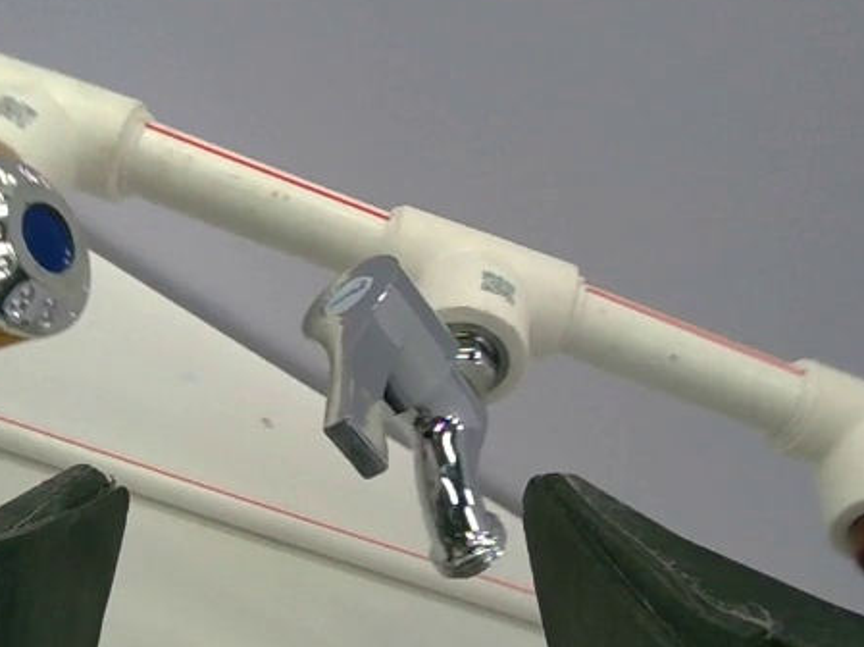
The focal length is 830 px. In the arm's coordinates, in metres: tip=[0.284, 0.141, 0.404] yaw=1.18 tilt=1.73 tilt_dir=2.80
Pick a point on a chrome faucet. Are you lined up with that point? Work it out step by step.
Chrome faucet: at (418, 368)
Where the gripper would land, going straight down: below the picture
Offset right in the picture ≈ 0.027 m
Offset up in the picture ≈ 0.055 m
Picture right, in the arm's axes = (cos(yaw), sin(yaw)) = (cos(1.18), sin(1.18)) = (0.381, 0.925)
Picture up, in the arm's axes = (-sin(yaw), cos(yaw)) = (-0.925, 0.381)
Move = offset right × picture right + offset up × picture up = 0.027 × (0.381, 0.925) + 0.055 × (-0.925, 0.381) = (-0.041, 0.046) m
Target = tip + move = (0.284, 0.141) + (-0.041, 0.046) = (0.243, 0.187) m
Distance to move = √((-0.041)² + 0.046²) = 0.062 m
Lined up (within 0.02 m)? 0.062 ≥ 0.02, so no
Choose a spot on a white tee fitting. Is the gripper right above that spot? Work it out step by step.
White tee fitting: at (79, 141)
Where the gripper would land, going straight down: below the picture
Offset right in the picture ≈ -0.071 m
Offset up in the picture ≈ 0.134 m
Picture right, in the arm's axes = (cos(yaw), sin(yaw)) = (cos(1.18), sin(1.18)) = (0.381, 0.925)
Picture up, in the arm's axes = (-sin(yaw), cos(yaw)) = (-0.925, 0.381)
Move = offset right × picture right + offset up × picture up = -0.071 × (0.381, 0.925) + 0.134 × (-0.925, 0.381) = (-0.151, -0.015) m
Target = tip + move = (0.284, 0.141) + (-0.151, -0.015) = (0.133, 0.126) m
Distance to move = √((-0.151)² + (-0.015)²) = 0.152 m
Lined up (within 0.02 m)? 0.152 ≥ 0.02, so no
